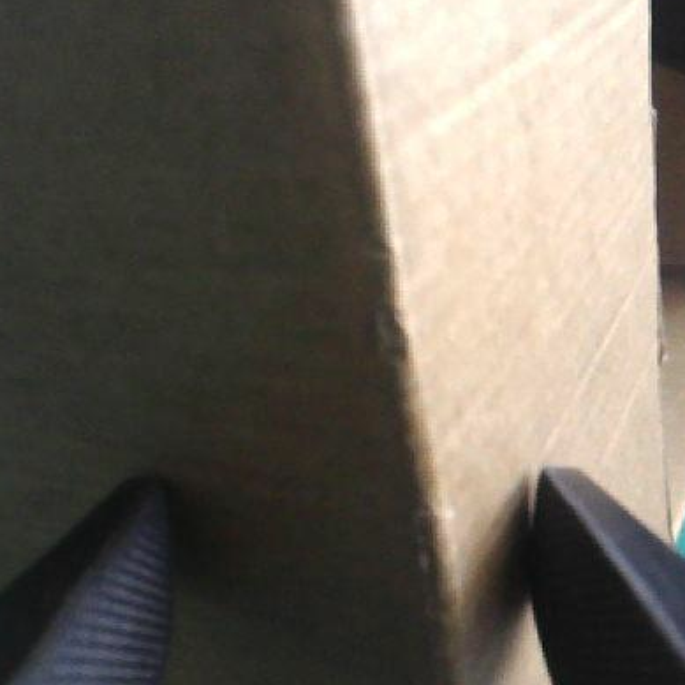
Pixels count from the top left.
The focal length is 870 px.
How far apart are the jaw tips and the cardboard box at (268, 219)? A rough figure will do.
2 in.
